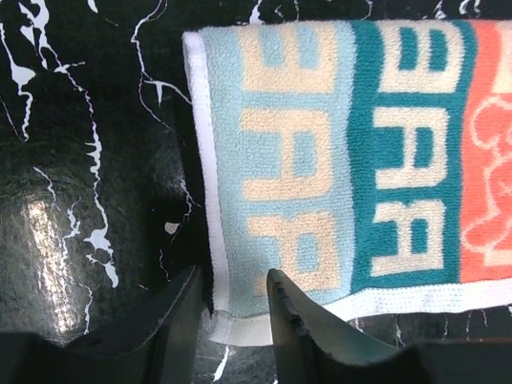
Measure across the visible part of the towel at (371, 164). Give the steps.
True size ≈ 12.9 cm
Edge pixels: (362, 21), (382, 314)
Apparent size = √((382 − 362)² + (314 − 21)²) = 294 px
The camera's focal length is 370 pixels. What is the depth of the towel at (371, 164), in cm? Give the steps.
Distance = focal length × true size ÷ apparent size = 370 × 12.9 ÷ 294 = 16.2 cm
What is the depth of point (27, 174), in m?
0.15
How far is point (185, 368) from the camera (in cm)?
12.0
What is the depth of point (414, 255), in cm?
17.3
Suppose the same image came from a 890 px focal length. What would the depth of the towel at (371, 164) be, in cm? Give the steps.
Distance = focal length × true size ÷ apparent size = 890 × 12.9 ÷ 294 = 39.1 cm
